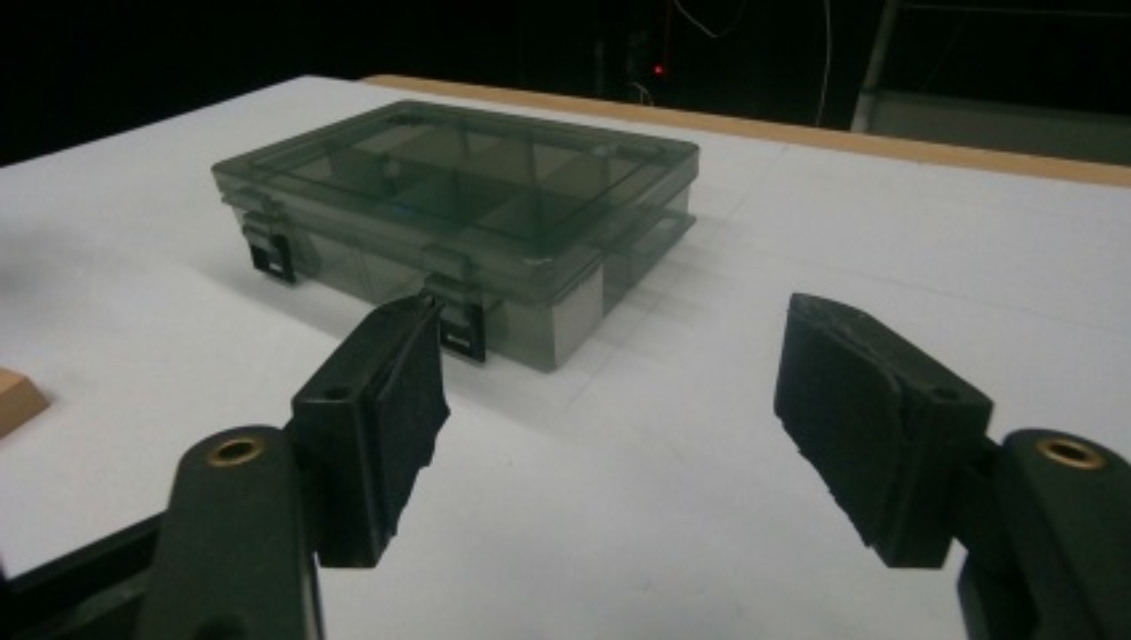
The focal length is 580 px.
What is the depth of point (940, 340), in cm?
22.3
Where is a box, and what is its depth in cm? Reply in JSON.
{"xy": [508, 212], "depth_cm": 23.9}
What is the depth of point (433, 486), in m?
0.179
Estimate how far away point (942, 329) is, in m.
0.229
